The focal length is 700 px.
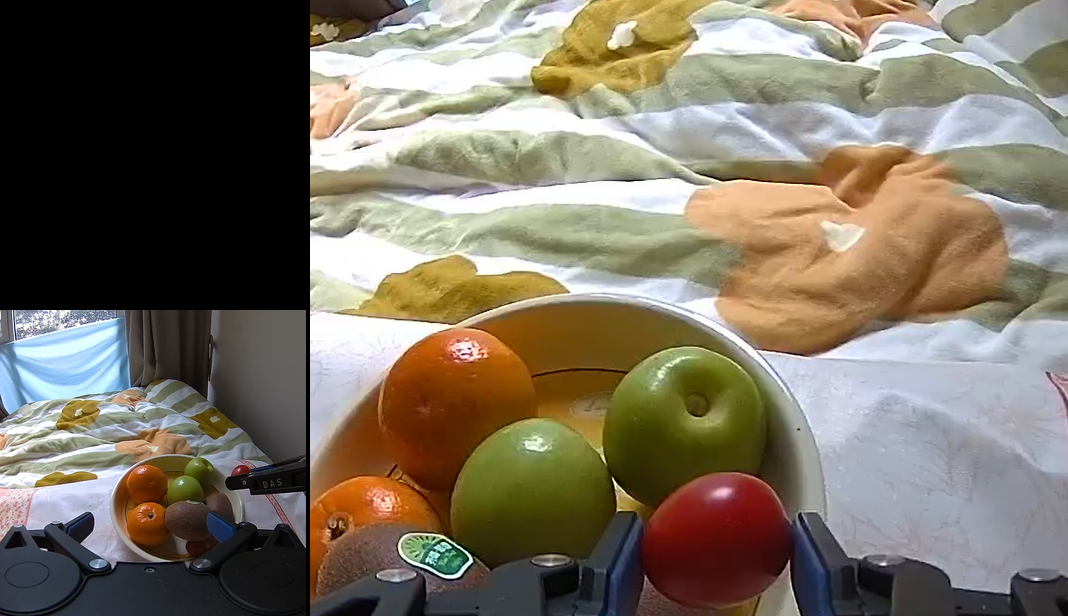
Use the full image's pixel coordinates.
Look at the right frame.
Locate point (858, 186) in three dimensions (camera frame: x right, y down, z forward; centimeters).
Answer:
(16.0, -11.7, 65.4)

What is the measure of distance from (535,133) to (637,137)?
0.413ft

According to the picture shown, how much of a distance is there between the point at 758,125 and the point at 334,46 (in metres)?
1.03

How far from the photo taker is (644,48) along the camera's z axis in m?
0.86

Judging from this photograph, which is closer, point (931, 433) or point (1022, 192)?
point (931, 433)

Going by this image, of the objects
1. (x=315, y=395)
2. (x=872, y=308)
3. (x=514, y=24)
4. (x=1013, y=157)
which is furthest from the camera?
(x=514, y=24)

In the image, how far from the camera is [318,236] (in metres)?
0.83

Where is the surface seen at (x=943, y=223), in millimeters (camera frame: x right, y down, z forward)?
(213, -74, 567)

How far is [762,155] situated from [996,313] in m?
0.29

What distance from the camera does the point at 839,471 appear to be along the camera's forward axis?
0.25 meters

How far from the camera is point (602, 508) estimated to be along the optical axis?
0.21m

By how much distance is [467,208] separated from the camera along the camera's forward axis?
77.8 cm

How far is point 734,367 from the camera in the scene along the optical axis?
227 millimetres

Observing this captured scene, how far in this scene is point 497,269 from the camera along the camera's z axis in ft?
2.21

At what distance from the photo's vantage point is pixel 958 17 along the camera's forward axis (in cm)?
88.5

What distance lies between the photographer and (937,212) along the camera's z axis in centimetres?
57.6

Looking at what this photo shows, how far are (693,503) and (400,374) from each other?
0.15m

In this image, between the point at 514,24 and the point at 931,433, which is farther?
the point at 514,24

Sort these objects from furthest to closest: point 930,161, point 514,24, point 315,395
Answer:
point 514,24
point 930,161
point 315,395

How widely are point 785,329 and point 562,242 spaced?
24.3cm

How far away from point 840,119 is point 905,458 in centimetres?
51.7

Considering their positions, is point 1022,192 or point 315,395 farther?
point 1022,192

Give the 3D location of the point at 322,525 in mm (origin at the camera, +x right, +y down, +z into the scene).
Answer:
(-125, 72, 209)
